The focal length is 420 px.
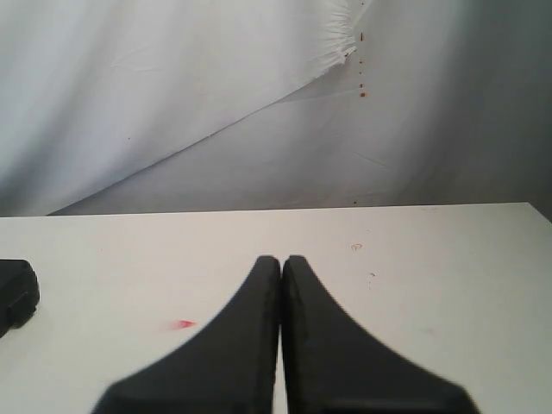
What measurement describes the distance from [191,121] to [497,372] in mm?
719

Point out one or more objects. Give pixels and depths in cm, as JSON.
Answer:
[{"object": "case", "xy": [16, 297], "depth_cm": 42.7}]

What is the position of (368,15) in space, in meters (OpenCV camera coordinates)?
(0.180, -0.336, 0.824)

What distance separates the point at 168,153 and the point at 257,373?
36.02 inches

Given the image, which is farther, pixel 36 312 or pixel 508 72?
pixel 508 72

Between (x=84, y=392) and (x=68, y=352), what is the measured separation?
0.06 metres

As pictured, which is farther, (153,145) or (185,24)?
(153,145)

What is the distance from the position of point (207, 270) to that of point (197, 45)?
1.627 ft

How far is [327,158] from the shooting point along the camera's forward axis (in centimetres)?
93.9

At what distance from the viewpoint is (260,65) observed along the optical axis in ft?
2.82

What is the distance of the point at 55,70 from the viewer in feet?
2.84

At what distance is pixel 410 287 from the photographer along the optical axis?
1.614 ft

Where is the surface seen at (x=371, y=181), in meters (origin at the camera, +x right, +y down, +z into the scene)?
(0.217, -0.018, 0.960)

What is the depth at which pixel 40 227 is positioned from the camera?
699mm

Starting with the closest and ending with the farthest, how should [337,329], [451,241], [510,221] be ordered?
[337,329] < [451,241] < [510,221]

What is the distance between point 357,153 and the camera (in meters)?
0.93

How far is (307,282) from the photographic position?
9.9 centimetres

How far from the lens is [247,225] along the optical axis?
0.66m
